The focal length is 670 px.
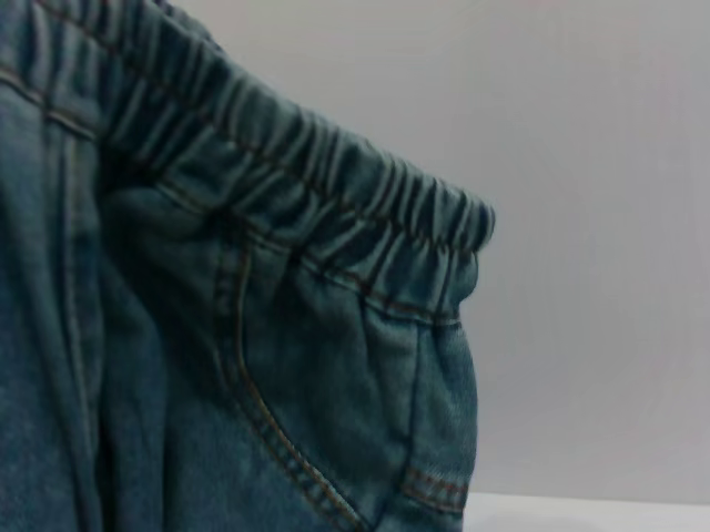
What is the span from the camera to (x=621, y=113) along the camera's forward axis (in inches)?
12.08

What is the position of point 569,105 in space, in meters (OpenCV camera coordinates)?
(0.095, -0.075, 0.312)

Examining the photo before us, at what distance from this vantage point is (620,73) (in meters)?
0.302

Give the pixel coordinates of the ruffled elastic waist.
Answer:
(333, 188)

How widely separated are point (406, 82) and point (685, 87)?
0.123 metres

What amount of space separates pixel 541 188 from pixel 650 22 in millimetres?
84

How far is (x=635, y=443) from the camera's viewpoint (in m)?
0.338

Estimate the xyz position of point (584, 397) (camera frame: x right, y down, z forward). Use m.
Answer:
(0.113, 0.066, 0.345)

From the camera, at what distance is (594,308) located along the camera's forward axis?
1.102ft

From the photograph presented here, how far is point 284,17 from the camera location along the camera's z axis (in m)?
0.326

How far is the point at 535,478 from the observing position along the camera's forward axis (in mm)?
366

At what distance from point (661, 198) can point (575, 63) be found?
7.3cm

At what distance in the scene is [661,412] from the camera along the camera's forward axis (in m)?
0.329

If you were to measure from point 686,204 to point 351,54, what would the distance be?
0.558ft

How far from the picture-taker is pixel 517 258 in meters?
0.340
